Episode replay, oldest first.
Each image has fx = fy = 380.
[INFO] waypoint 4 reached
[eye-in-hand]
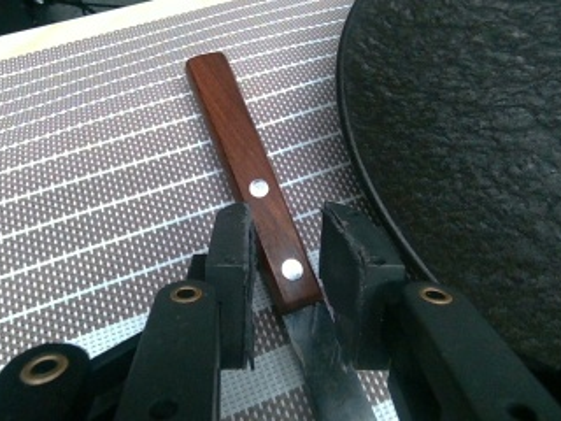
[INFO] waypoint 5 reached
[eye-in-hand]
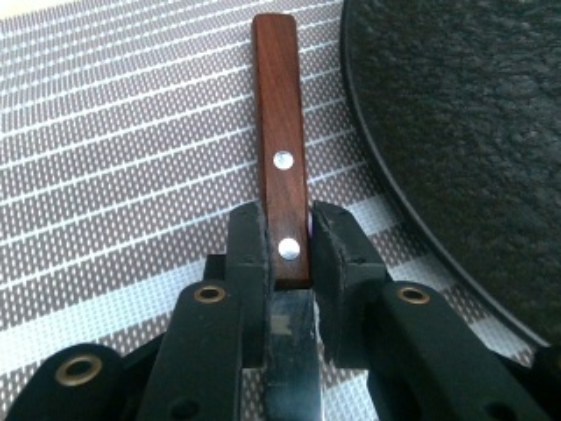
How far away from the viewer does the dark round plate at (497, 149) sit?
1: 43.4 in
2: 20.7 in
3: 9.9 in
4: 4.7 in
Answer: 4
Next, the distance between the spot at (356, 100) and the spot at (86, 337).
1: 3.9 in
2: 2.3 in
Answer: 1
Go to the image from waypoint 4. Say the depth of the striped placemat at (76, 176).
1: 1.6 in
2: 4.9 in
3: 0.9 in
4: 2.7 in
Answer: 2
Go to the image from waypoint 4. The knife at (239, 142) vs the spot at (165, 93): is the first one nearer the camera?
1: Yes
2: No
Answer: 1
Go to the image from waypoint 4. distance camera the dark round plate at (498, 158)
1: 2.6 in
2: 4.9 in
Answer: 2
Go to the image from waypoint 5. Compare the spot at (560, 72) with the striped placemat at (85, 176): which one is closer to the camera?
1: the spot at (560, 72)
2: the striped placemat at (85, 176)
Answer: 2
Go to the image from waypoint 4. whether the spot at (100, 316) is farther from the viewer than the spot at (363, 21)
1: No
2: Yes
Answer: 1
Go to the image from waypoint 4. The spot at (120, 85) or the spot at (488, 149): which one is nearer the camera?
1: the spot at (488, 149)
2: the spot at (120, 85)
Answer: 1
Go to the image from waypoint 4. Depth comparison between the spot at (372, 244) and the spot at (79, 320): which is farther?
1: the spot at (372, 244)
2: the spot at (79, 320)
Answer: 2
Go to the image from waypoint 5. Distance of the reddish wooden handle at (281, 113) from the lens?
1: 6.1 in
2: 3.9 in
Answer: 2
